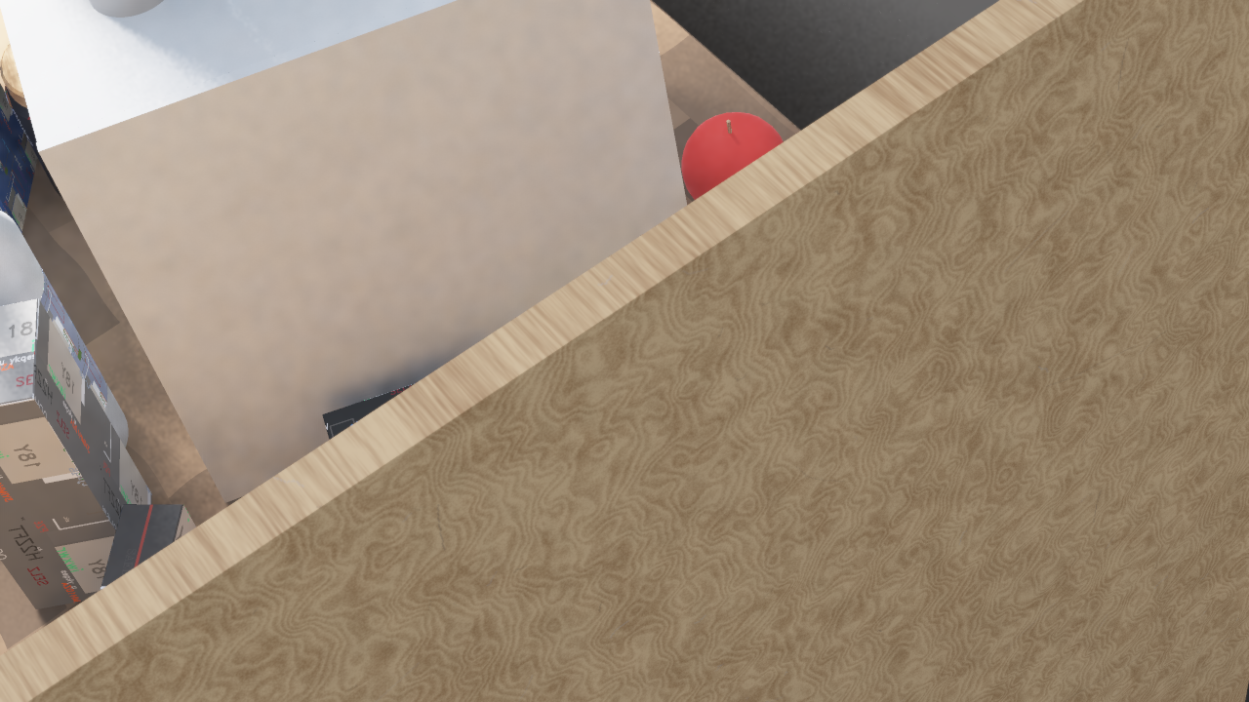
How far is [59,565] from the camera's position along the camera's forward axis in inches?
49.64

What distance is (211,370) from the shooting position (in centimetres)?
122.9

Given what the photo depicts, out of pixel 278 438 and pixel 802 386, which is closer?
pixel 802 386

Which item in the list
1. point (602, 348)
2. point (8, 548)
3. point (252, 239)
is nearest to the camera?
point (602, 348)

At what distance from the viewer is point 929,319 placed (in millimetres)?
837

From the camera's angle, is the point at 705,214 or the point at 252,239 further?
the point at 252,239

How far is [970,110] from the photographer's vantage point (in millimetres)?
763

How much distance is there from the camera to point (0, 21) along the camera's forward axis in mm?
1609

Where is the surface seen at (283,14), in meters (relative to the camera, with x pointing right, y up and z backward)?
(-0.172, 0.170, -1.103)

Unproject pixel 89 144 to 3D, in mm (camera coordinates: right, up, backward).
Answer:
(-263, 101, -1076)

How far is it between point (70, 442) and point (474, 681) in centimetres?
46.3

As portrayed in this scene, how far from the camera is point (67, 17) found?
1124mm

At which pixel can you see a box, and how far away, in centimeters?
(56, 465), 118.5 centimeters

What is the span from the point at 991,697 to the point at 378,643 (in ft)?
1.535

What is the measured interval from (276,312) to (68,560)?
195 millimetres

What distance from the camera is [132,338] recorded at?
1.410 metres

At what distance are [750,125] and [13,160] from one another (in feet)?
1.649

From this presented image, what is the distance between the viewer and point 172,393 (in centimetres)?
123.3
